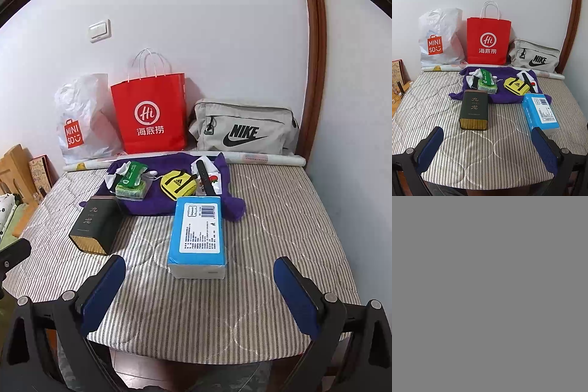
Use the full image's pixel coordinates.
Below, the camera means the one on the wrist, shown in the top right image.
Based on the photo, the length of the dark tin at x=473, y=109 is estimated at 5.2 inches.
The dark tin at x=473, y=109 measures 3.1 inches across.
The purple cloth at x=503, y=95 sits 15.7 inches from the camera.
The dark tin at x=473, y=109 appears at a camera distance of 12.1 inches.
